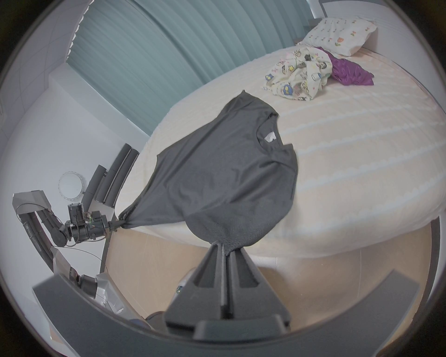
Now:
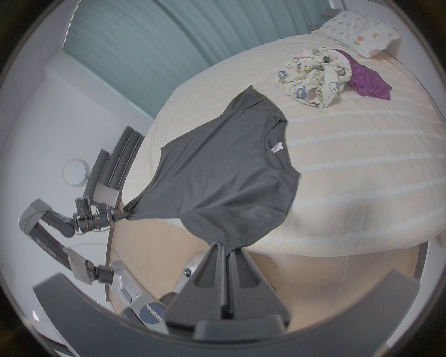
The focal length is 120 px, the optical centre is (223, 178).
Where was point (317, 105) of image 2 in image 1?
[304, 98]
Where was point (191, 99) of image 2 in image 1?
[187, 112]
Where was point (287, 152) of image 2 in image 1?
[280, 140]
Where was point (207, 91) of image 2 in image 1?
[201, 104]
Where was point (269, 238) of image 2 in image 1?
[271, 231]
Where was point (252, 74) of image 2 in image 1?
[243, 84]
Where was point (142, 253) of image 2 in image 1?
[136, 272]
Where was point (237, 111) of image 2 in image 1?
[229, 114]
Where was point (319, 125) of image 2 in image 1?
[309, 114]
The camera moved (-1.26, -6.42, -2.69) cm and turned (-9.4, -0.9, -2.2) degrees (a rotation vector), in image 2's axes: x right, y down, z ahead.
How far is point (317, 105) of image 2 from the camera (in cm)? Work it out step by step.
Same point in image 1: (304, 98)
Lens distortion: too large to triangulate
Estimated depth ≈ 26.9 cm
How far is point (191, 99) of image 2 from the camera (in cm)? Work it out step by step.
Same point in image 1: (187, 112)
Lens distortion: too large to triangulate
Estimated depth ≈ 74.6 cm
